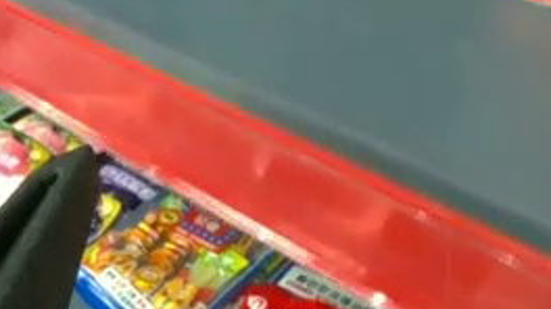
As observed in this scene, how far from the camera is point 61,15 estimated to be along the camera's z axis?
309mm

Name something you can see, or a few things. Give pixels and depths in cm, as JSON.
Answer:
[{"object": "shelf", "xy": [328, 28], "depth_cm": 28.8}]

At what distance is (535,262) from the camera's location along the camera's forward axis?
0.19m

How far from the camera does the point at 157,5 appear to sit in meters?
0.30

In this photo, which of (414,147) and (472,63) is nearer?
(414,147)

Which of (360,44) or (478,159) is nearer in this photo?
(478,159)

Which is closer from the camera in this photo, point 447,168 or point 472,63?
point 447,168

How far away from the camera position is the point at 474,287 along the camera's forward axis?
0.665 feet

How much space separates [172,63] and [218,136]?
0.04 m

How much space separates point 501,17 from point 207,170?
5.46 inches

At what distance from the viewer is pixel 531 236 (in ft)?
0.65

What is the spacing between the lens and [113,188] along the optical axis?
0.81 meters

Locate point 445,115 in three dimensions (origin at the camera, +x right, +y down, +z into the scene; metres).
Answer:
(0.060, -0.013, 0.239)

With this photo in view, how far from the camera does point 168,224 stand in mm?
740

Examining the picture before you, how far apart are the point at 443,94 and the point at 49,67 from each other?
0.17m

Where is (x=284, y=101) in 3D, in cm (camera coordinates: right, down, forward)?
(0.5, -1.8, 24.7)

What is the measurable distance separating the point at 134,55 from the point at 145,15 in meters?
0.02

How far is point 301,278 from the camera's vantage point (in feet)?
2.28
